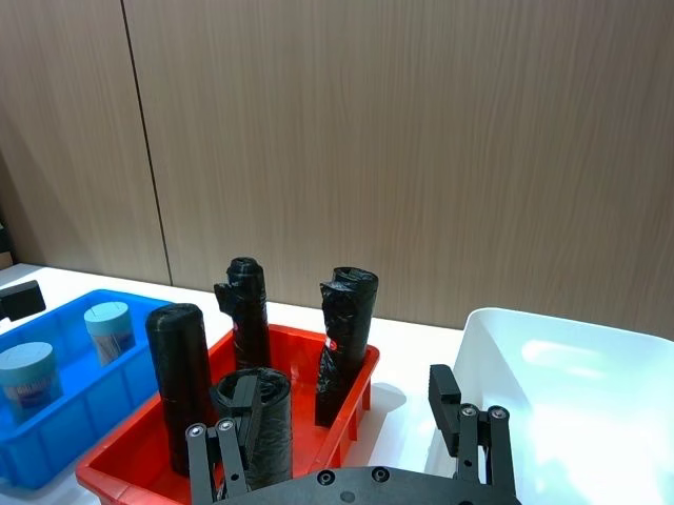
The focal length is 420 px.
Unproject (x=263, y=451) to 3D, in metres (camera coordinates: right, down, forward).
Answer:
(-0.043, 0.120, 0.249)

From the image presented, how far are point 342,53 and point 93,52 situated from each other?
0.40m

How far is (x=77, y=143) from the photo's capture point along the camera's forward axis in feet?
2.31

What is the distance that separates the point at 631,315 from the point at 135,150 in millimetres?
773

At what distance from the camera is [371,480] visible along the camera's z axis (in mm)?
97

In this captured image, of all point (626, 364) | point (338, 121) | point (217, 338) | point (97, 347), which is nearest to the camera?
point (626, 364)

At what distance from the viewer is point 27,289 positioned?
0.760ft

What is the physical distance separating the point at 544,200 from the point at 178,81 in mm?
542

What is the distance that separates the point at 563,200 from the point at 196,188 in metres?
0.54

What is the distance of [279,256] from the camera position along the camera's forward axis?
0.67 m

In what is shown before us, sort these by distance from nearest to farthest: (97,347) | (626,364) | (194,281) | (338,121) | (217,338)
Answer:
1. (626,364)
2. (97,347)
3. (338,121)
4. (217,338)
5. (194,281)

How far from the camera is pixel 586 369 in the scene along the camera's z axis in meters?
0.42

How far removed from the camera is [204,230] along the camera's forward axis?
27.35 inches

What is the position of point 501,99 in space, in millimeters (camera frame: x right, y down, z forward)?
(202, -186, 498)

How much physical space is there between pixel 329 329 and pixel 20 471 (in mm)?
295

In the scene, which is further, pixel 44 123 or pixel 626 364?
pixel 44 123

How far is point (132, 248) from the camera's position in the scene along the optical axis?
756 mm

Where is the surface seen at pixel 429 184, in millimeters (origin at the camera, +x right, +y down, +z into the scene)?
(127, -93, 560)

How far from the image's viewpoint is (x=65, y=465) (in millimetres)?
389

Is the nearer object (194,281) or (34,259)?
(194,281)

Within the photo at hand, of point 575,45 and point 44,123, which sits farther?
point 44,123

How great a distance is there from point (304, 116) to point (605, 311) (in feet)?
1.59

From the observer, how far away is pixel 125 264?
2.543ft
